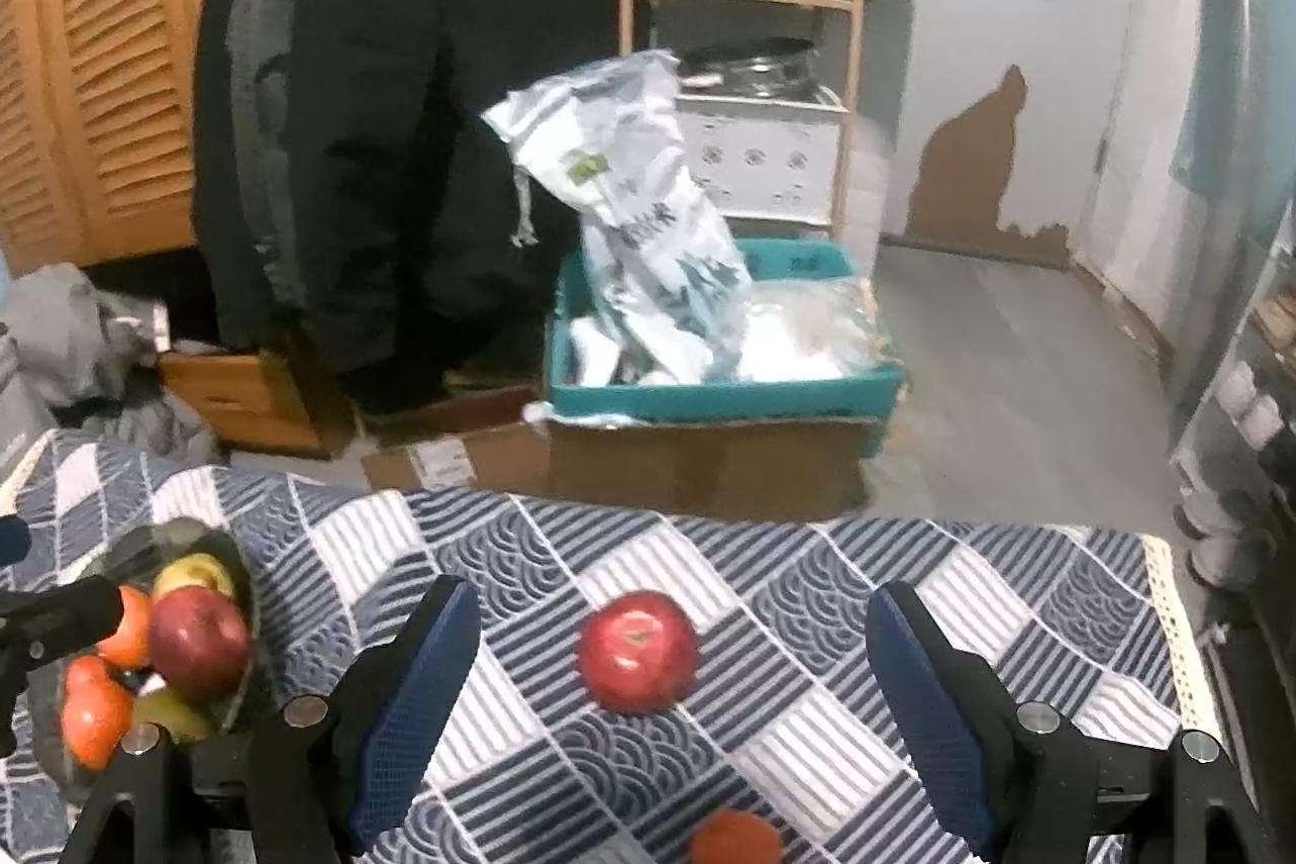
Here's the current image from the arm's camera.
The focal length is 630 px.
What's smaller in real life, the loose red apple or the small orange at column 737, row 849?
small orange
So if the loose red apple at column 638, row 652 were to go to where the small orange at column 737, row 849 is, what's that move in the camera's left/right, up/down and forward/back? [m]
right: 0.049, down: 0.086 and back: 0.061
